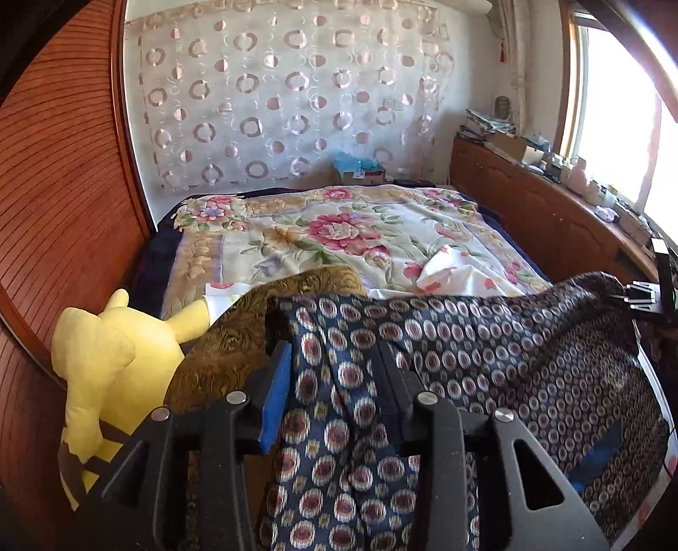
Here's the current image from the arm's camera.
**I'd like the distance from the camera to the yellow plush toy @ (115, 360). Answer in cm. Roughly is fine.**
~22 cm

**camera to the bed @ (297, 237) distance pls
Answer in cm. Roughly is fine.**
~85 cm

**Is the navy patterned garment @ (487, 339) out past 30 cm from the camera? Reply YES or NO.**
NO

